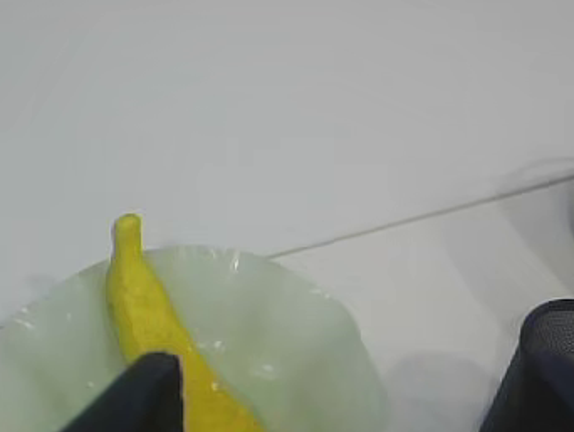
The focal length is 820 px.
Find which of the spot at 66,150 and the spot at 249,286 lies farther from the camera. Return JSON. Answer: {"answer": "spot at 66,150"}
If you measured straight from the spot at 66,150 to the spot at 249,286 with a ruler, what would you get? In mm, please. Return JSON. Answer: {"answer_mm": 236}
Camera distance of the spot at 307,27? In mm, please. Return JSON. Answer: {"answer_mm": 870}
What is the depth value of the spot at 207,400? In mm, please. Return JSON. Answer: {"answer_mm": 475}
The spot at 311,187 further away than the spot at 401,74? Return JSON. Answer: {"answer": false}
What's the camera depth reading for the spot at 309,338? In mm, please. Return JSON. Answer: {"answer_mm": 514}
